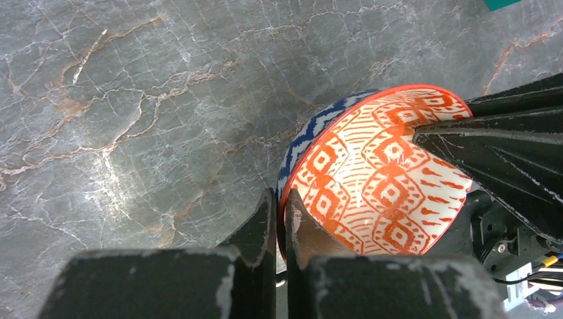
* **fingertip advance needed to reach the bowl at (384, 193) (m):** 0.020
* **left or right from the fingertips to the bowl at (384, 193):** right
